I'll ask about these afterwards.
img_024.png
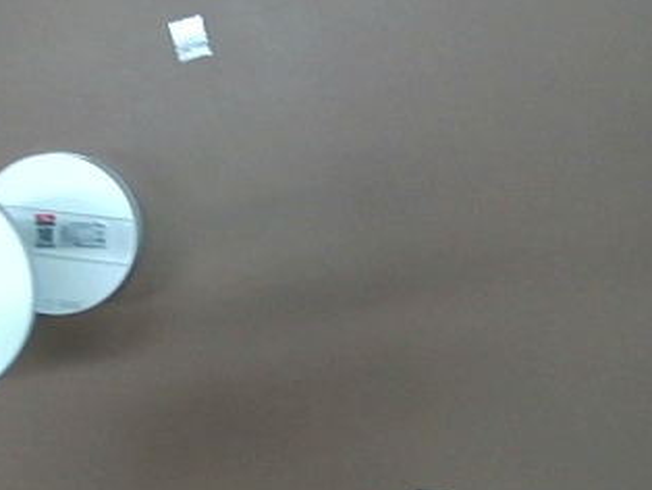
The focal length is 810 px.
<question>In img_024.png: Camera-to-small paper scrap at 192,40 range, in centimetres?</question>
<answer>57.9 cm</answer>
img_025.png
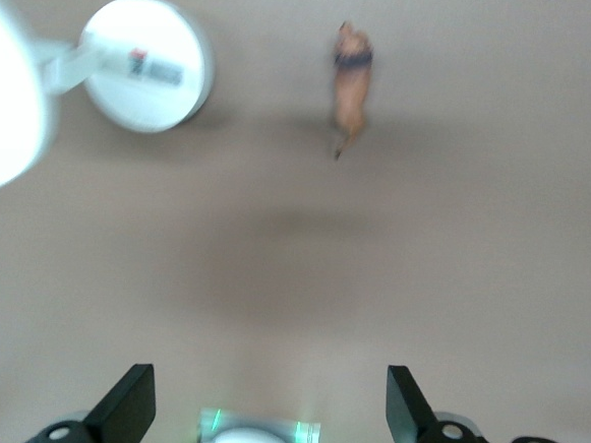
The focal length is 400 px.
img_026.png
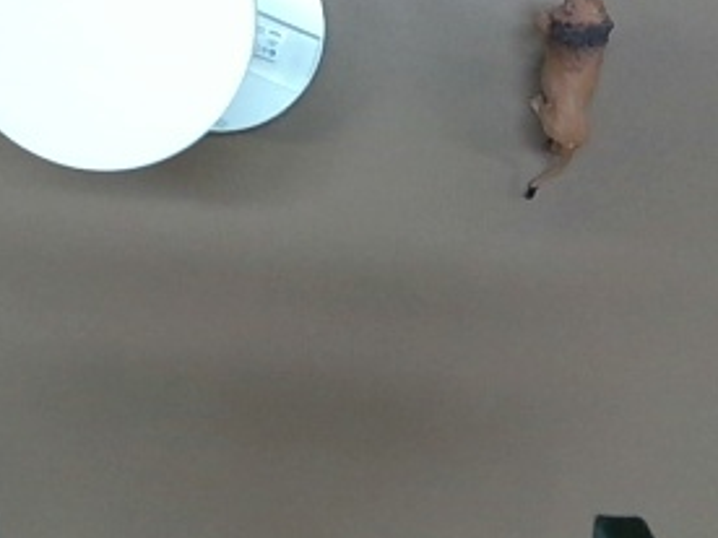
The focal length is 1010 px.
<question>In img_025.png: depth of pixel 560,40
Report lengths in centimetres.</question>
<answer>36.2 cm</answer>
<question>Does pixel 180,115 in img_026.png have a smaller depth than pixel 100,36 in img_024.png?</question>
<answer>yes</answer>
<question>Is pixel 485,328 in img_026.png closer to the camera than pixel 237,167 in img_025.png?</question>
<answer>no</answer>
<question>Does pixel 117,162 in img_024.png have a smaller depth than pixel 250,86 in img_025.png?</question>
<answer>no</answer>
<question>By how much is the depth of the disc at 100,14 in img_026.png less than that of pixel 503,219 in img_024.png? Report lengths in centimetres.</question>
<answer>26.1 cm</answer>
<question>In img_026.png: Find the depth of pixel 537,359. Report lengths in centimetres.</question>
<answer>63.8 cm</answer>
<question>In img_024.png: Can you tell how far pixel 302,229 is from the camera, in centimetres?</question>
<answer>60.9 cm</answer>
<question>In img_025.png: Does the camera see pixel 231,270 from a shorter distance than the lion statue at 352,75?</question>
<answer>no</answer>
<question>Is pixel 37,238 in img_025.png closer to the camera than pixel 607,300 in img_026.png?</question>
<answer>yes</answer>
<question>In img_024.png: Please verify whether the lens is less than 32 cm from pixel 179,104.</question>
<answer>no</answer>
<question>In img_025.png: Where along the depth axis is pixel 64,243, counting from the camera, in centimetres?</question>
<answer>50.7 cm</answer>
